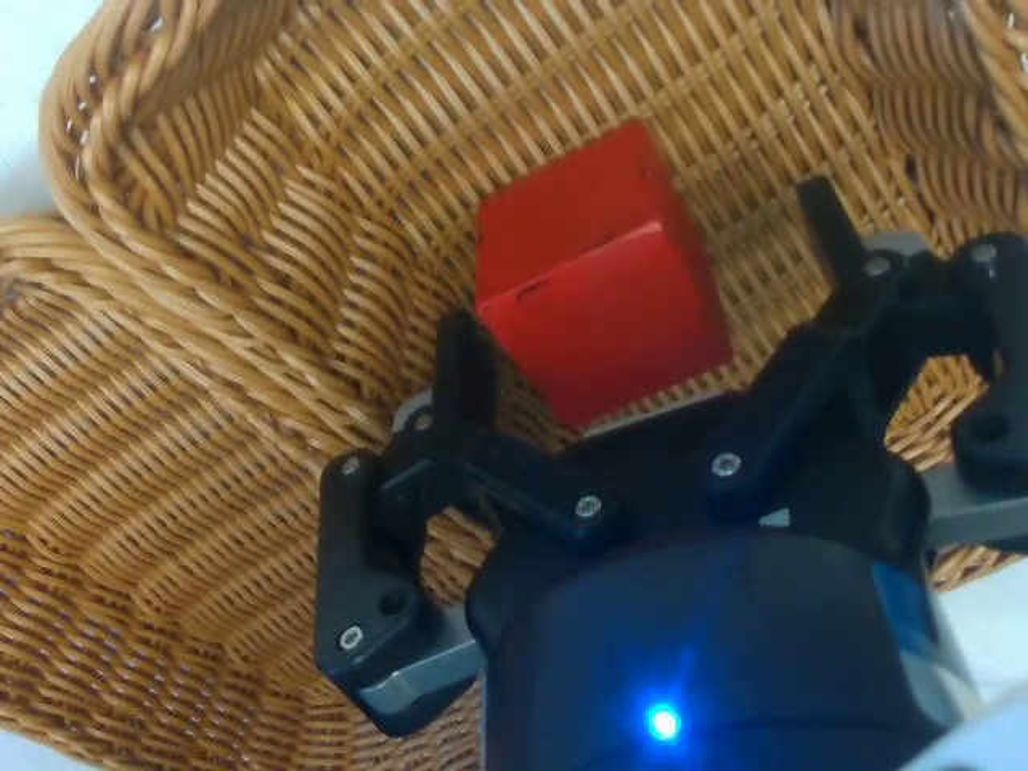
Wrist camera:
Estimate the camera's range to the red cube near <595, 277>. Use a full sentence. The red cube near <595, 277> lies at roughly 0.232 m from the camera.
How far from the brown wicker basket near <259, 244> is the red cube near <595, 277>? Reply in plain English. Straight-line distance, the red cube near <595, 277> to the brown wicker basket near <259, 244>: 0.085 m.
